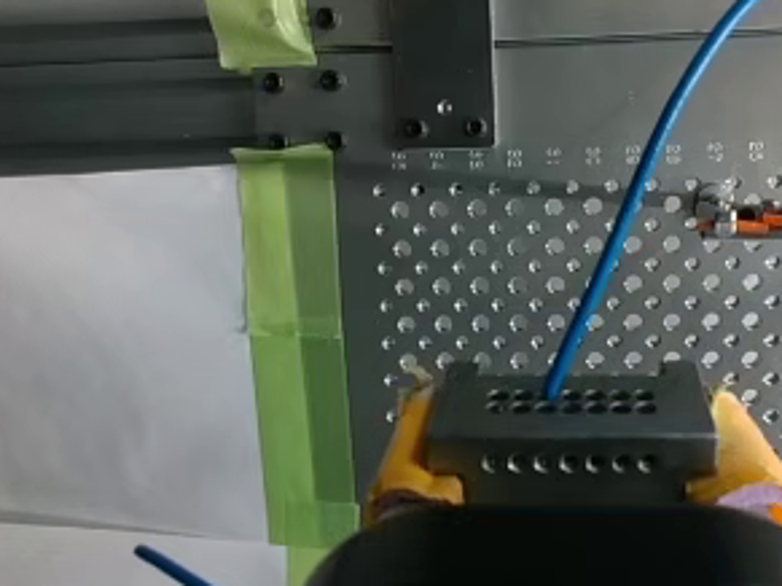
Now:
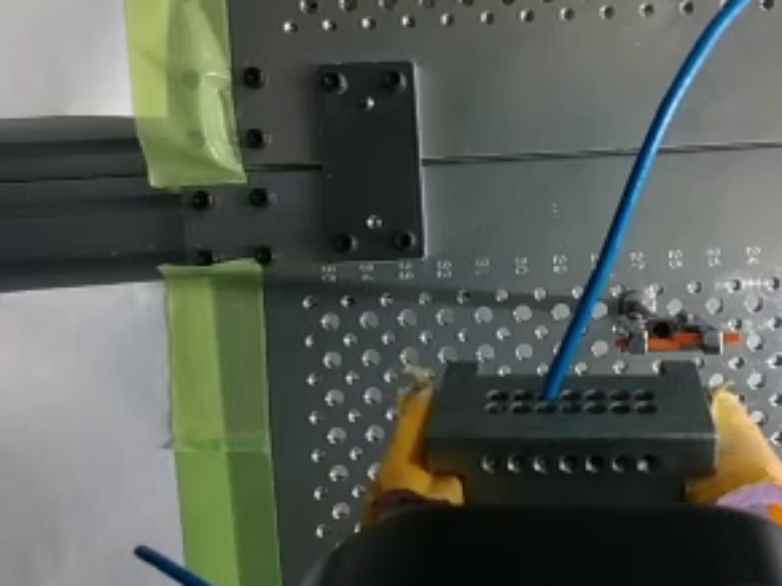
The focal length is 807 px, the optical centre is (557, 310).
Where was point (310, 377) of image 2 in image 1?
[380, 266]
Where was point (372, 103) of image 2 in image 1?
out of view
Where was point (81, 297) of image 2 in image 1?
[157, 179]
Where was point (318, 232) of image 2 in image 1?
[388, 117]
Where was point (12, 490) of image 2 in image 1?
[94, 368]
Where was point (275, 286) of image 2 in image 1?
[345, 172]
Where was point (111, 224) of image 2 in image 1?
[184, 106]
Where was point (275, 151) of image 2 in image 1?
[345, 32]
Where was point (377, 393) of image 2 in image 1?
[446, 284]
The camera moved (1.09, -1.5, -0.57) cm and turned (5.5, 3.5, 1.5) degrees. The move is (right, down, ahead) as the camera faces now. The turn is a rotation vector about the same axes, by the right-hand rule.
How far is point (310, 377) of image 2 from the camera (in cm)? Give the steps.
Same point in image 1: (380, 266)
Lens distortion: small
Without the rotation = (380, 266) rotated by (-5.5, -3.5, -1.5) degrees = (328, 349)
Parallax in y = 349 - 377 = -28 px
Pixels from centre = 349 - 310 = 39 px
Depth = (focal length × move down - pixels from centre × move ahead) / parallax = (807 × (-1.5) - 39 × (-0.57)) / (-28) = (-1210.5 - (-22.23)) / (-28) = -1188.27 / (-28) = 42.4 cm
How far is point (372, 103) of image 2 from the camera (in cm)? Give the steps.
Same point in image 1: out of view, so can't triangulate
Depth by eye ≈ 40.7 cm
